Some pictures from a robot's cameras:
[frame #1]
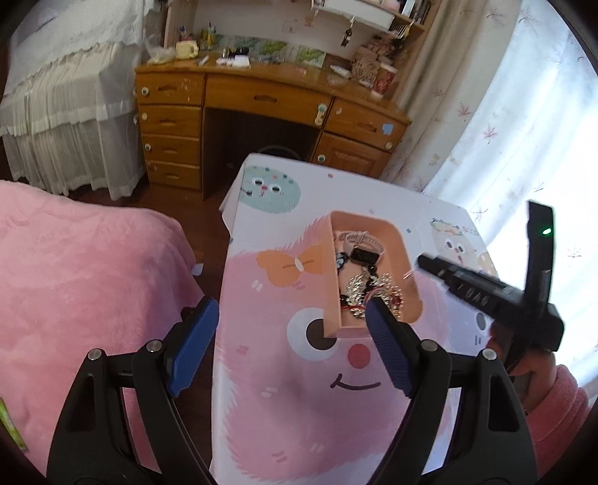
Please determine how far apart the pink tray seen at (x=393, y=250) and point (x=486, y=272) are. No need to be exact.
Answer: They're about 349 mm apart.
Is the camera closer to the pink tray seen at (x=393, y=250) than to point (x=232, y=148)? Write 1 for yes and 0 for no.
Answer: 1
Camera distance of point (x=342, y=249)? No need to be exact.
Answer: Around 353 mm.
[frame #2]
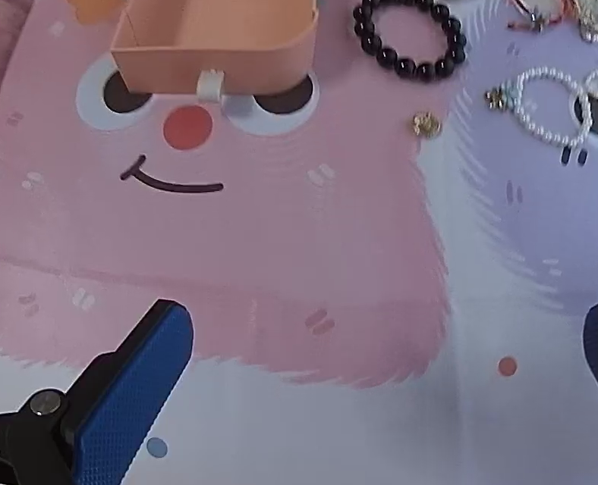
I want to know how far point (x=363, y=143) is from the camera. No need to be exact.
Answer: Depth: 300 mm.
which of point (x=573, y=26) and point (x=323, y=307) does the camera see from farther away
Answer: Point (x=573, y=26) is deeper.
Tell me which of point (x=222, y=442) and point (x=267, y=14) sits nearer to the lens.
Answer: Looks like point (x=222, y=442).
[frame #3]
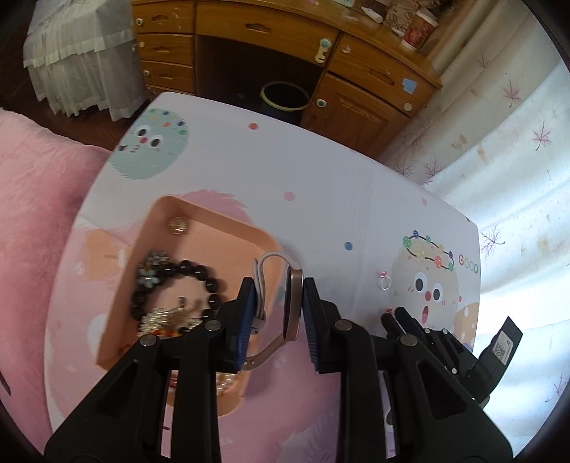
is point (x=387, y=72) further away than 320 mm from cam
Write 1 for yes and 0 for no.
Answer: 1
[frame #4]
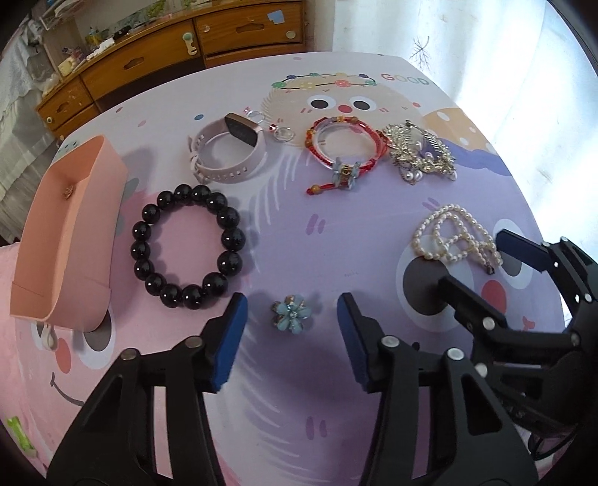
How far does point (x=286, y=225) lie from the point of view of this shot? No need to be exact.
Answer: Close to 151 mm.
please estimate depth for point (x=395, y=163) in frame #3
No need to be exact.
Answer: Roughly 674 mm from the viewpoint.
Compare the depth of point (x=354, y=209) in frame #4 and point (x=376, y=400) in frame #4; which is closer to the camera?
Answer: Point (x=376, y=400) in frame #4 is nearer the lens.
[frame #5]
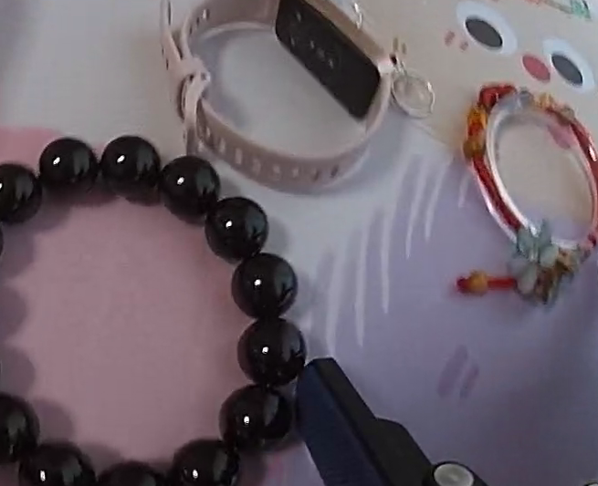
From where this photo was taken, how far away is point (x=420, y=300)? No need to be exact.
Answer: Around 151 mm.
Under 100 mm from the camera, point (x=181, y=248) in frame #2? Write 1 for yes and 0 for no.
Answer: 0
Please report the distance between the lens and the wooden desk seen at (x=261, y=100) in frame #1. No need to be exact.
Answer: It's roughly 772 mm from the lens.
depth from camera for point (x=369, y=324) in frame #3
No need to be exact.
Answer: Roughly 223 mm.
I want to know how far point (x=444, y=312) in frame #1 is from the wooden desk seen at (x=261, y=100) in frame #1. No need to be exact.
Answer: roughly 884 mm
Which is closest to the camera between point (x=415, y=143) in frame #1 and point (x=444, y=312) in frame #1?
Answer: Should be point (x=444, y=312) in frame #1.
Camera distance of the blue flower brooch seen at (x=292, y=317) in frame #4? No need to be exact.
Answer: I'd estimate 123 mm.
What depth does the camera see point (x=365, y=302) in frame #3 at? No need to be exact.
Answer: 231 mm from the camera.
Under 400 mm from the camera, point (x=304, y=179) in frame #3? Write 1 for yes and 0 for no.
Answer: 1
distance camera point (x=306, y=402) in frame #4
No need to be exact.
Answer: Around 104 mm.
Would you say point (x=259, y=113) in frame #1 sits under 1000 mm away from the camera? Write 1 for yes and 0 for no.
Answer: 1
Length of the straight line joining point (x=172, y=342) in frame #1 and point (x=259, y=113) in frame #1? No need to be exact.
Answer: Somewhere around 912 mm.
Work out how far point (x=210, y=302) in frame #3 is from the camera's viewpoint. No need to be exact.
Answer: Somewhere near 187 mm.
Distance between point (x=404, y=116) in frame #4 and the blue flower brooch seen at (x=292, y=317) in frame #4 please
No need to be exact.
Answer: Looks like 227 mm.
